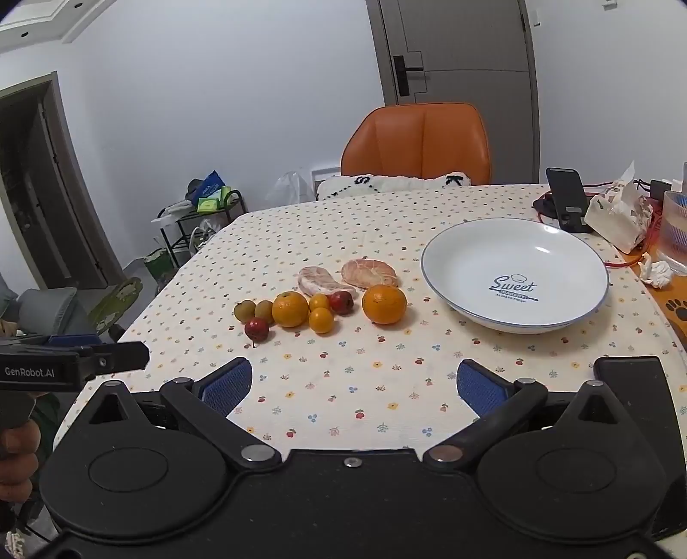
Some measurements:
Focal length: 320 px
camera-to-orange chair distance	88.5 centimetres.
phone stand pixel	column 567, row 200
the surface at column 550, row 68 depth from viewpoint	109.8 centimetres.
